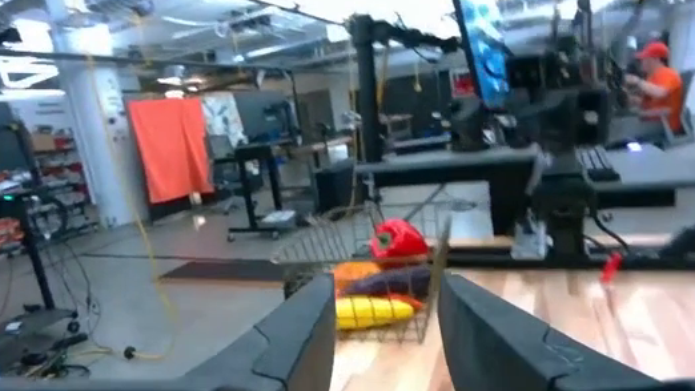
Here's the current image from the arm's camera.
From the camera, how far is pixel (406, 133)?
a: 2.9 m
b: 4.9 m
b
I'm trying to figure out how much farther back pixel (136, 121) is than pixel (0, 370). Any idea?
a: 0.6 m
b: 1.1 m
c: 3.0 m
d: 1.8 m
c
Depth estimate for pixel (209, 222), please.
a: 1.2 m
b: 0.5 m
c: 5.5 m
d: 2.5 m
c
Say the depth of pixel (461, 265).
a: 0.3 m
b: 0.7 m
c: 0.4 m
b
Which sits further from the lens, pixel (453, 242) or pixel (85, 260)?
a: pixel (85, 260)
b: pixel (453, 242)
a
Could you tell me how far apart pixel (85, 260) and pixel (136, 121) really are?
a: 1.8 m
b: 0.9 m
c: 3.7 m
a
